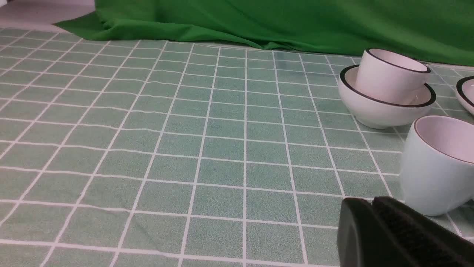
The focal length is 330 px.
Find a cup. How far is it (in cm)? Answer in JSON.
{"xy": [439, 167], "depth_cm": 26.7}
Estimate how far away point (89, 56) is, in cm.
52.0
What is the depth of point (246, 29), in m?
0.609
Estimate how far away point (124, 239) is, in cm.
26.0
